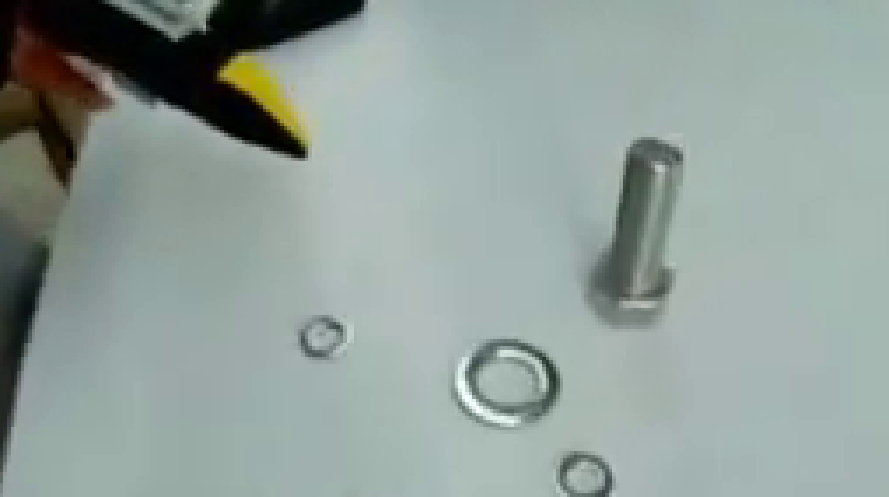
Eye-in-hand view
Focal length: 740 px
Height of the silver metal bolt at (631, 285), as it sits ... 68 mm
